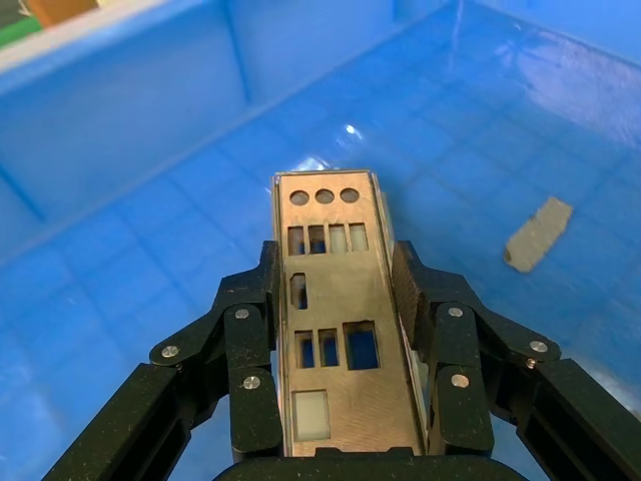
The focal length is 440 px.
<question>how far is point 348,136 from the top plate @ 334,302 in real life
A rough figure will do.</question>
<answer>About 0.12 m.</answer>
<question>what is distance of point 348,136 to the camera
A rough figure will do.</question>
<answer>Estimated at 0.24 m.</answer>
<question>Seen from the camera, which is farther off, point 497,287 or the top plate @ 334,302?</question>
<answer>Point 497,287 lies farther out.</answer>
<question>Is point 560,370 nearer the camera than point 41,387, or is it the reverse?</question>
<answer>Point 560,370 is closer.</answer>
